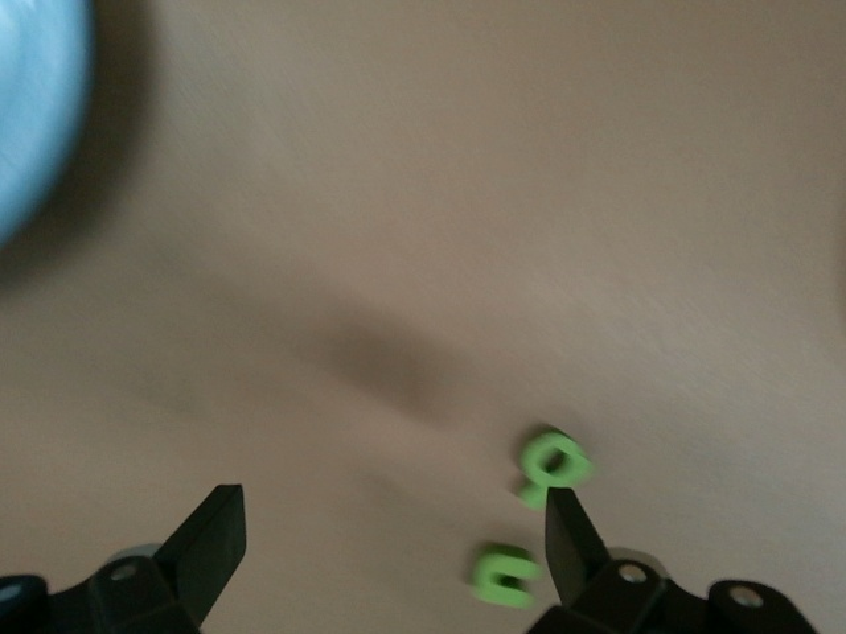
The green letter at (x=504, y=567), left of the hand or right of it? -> right
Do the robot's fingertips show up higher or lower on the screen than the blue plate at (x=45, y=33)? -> lower
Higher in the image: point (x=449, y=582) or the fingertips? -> the fingertips
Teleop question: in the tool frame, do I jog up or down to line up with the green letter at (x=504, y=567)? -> down
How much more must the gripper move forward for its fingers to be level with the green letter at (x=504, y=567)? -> about 4.9 cm
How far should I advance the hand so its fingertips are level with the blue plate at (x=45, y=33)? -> about 1.8 cm
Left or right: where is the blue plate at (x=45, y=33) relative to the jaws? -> left
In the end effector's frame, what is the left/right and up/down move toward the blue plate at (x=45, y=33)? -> left: 11.6 cm; up: 15.7 cm
